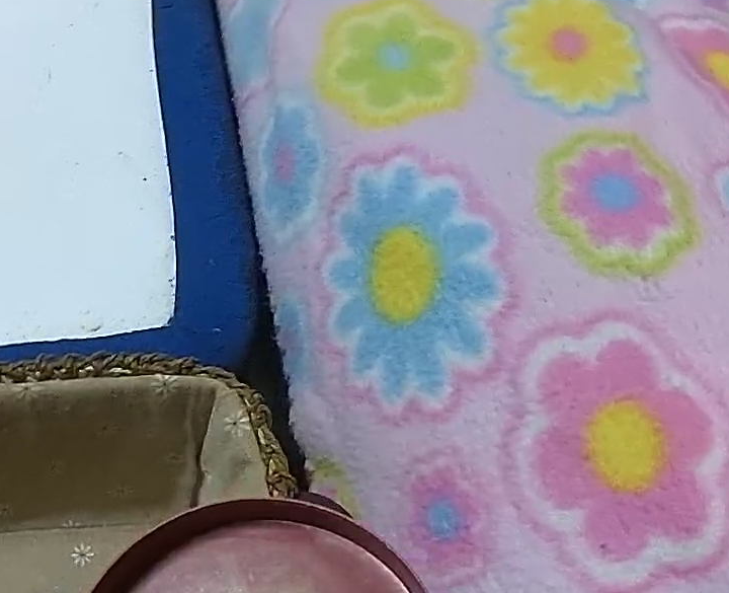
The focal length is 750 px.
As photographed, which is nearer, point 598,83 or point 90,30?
point 598,83

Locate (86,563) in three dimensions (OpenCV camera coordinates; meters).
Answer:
(-0.108, 0.103, 0.269)

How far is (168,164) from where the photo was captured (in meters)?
0.313

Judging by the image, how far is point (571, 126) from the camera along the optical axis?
23.5 centimetres

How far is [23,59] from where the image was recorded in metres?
0.345

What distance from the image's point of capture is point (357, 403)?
0.723 ft

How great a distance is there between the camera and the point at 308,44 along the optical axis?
0.281 m

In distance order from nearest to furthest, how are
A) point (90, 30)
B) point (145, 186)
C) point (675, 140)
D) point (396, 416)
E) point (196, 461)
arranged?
point (396, 416)
point (675, 140)
point (196, 461)
point (145, 186)
point (90, 30)

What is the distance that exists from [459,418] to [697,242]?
0.288 feet

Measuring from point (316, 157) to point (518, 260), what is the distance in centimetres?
8.6

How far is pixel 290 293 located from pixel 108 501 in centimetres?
10.4

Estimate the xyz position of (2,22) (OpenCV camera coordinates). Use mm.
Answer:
(-187, -156, 360)

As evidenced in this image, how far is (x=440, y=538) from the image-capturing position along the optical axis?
188mm

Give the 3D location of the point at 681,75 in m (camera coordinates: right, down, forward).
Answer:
(0.114, -0.082, 0.249)

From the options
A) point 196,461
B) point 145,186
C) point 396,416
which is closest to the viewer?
point 396,416

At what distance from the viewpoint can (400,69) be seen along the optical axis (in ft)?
0.855

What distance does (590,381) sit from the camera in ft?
0.623

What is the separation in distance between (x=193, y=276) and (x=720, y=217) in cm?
18.7

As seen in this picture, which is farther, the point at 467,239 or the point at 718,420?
the point at 467,239

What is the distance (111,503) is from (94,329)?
0.066 meters

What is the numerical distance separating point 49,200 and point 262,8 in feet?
0.407

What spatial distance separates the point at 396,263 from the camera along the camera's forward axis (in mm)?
225
